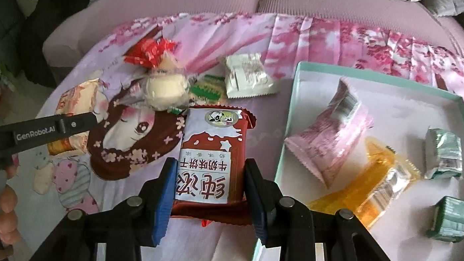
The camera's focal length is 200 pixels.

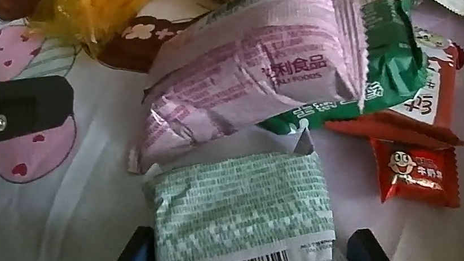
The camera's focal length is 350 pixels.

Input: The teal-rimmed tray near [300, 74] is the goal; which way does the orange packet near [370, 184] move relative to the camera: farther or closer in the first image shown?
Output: farther
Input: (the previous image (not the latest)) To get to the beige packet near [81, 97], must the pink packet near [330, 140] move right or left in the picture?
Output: left
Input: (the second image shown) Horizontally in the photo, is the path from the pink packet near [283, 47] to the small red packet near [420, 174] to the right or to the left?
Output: right
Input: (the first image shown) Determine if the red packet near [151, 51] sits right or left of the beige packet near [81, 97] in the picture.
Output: right
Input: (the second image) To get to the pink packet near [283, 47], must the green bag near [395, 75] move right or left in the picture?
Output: left
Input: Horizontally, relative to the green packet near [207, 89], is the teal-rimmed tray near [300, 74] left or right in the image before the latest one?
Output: right
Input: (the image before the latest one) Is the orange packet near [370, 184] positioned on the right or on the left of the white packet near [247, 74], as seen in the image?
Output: right
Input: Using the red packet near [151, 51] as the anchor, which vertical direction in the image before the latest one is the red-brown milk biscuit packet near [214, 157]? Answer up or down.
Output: down
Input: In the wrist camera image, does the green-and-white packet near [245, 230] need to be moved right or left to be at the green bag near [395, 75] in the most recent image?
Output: right
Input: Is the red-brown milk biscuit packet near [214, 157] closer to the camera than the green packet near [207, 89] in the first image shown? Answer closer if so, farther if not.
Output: closer
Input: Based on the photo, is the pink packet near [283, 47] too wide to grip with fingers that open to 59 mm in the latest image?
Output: no
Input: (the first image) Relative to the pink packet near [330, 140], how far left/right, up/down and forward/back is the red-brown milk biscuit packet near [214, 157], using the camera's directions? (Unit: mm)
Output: left 99 mm, down 1 mm, back 35 mm
